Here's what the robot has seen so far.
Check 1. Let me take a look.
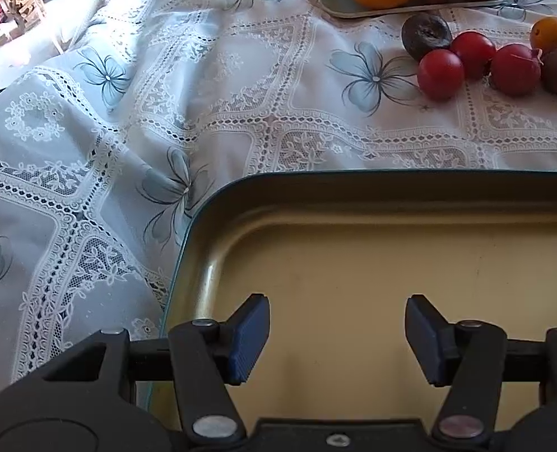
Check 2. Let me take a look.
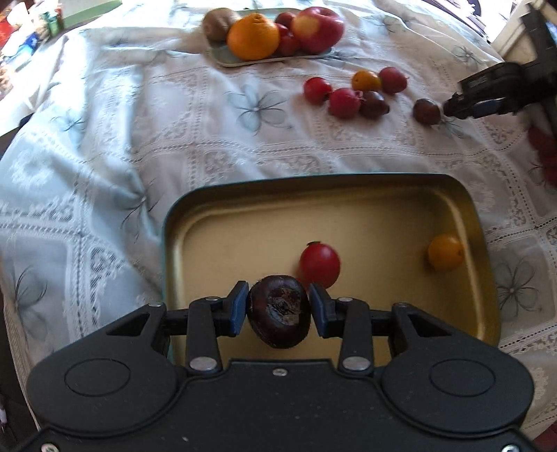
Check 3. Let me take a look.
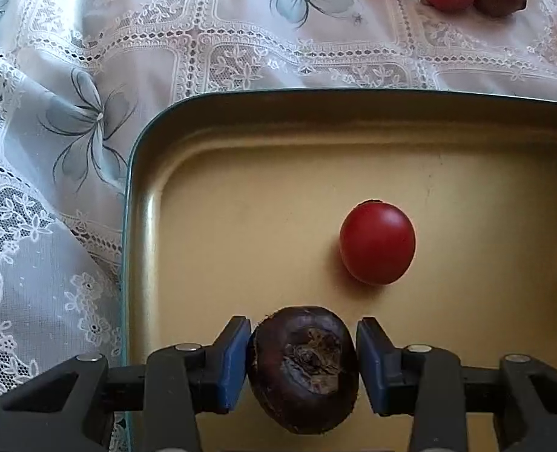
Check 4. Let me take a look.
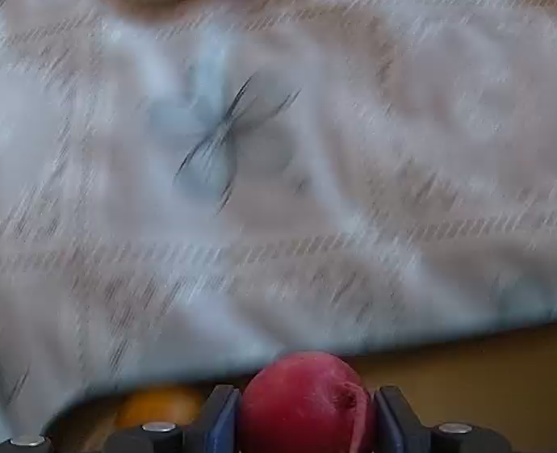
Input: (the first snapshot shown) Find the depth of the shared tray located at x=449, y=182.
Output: Approx. 19.9 centimetres.
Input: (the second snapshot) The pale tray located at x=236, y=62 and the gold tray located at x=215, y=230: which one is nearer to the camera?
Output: The gold tray.
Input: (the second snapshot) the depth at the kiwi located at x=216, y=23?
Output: Approx. 27.7 centimetres.
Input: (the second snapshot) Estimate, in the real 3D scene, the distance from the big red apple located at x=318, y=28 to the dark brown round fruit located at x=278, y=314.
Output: Approx. 35.4 centimetres.
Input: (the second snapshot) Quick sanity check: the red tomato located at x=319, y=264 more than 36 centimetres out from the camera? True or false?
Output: False.
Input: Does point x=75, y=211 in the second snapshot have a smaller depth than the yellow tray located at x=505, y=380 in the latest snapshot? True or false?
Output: True.
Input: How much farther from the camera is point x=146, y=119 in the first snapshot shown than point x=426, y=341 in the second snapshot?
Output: 23.3 centimetres.
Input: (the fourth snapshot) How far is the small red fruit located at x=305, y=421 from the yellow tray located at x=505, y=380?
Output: Approx. 14.9 centimetres.
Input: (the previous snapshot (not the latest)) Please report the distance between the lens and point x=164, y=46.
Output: Approx. 23.4 centimetres.
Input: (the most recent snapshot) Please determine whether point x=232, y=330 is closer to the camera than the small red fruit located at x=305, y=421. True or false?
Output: False.
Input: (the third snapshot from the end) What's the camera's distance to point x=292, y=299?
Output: Approx. 13.4 centimetres.
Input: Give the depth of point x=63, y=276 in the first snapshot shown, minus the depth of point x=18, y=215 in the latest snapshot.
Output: -5.7 centimetres.
